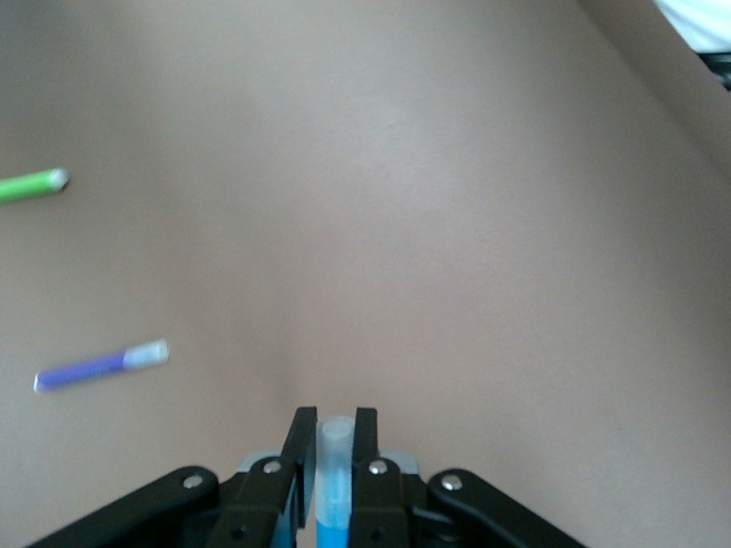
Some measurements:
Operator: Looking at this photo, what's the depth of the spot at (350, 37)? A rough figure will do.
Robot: 0.38 m.
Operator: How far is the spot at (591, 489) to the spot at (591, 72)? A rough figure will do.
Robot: 0.32 m.
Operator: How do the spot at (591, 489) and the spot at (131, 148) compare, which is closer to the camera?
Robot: The spot at (591, 489).
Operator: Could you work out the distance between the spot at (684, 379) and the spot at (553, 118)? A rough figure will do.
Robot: 0.22 m.
